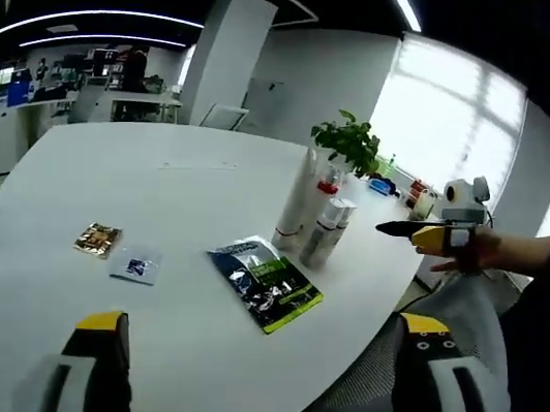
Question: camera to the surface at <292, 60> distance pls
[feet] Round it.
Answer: 10 ft.

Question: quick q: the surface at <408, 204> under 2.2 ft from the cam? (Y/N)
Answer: N.

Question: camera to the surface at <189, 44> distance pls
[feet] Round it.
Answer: 14 ft.

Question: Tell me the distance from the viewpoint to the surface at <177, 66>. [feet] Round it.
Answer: 14 ft.

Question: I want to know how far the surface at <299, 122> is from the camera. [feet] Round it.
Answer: 10 ft.

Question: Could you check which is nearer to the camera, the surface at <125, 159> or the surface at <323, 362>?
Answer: The surface at <323, 362>.

